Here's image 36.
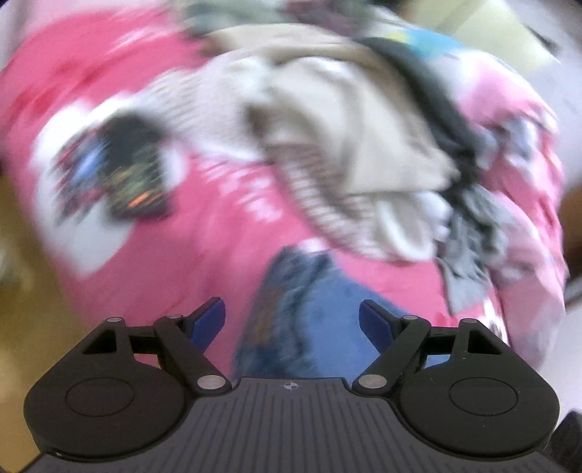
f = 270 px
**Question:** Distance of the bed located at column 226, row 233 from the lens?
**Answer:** around 28.9 cm

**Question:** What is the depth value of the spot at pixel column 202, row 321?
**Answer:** around 10.3 cm

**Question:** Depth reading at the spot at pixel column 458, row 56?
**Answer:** around 51.0 cm

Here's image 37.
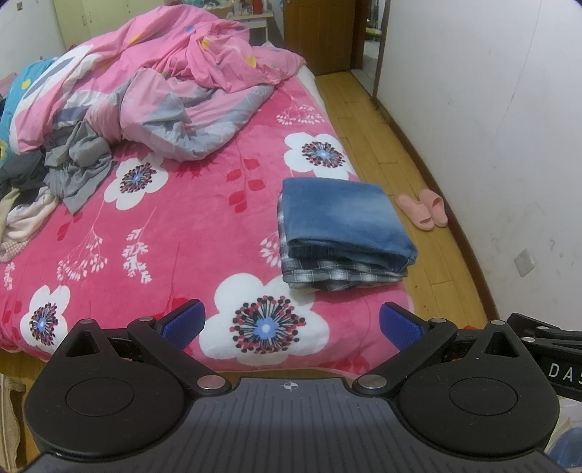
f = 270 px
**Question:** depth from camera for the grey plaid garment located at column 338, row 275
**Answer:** around 47.3 cm

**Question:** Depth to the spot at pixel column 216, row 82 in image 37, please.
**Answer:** around 92.9 cm

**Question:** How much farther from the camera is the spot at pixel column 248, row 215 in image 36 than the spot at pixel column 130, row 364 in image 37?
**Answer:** 25.6 cm

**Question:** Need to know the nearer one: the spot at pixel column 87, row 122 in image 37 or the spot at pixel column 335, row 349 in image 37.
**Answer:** the spot at pixel column 335, row 349 in image 37

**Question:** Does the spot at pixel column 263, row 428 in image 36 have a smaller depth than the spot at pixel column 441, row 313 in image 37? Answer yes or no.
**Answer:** yes

